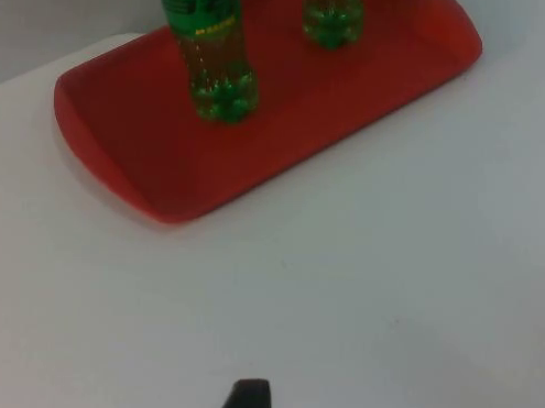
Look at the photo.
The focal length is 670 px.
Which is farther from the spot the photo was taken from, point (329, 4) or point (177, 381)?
point (329, 4)
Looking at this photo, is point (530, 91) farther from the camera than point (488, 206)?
yes
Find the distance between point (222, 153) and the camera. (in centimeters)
59.4 cm
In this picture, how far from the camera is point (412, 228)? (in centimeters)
51.3 cm
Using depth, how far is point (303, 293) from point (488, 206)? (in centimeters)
15.9 cm
